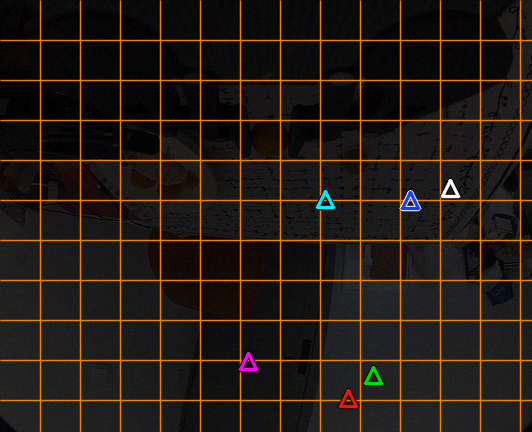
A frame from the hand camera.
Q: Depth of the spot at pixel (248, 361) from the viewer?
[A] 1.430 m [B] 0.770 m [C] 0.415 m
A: A
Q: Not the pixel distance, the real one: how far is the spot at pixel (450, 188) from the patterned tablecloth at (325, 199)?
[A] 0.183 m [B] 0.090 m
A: A
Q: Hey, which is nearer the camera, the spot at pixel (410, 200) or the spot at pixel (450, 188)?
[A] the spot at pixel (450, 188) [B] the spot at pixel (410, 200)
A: A
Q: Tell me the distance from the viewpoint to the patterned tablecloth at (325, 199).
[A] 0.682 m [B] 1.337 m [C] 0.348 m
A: C
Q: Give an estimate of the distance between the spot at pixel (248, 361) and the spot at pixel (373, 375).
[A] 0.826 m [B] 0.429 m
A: A
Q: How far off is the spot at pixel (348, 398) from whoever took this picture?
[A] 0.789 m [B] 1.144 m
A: B
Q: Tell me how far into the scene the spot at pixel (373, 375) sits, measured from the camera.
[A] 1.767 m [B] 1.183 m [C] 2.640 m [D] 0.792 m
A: B
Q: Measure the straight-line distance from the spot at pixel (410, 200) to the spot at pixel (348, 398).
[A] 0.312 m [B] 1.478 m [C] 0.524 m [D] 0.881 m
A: B
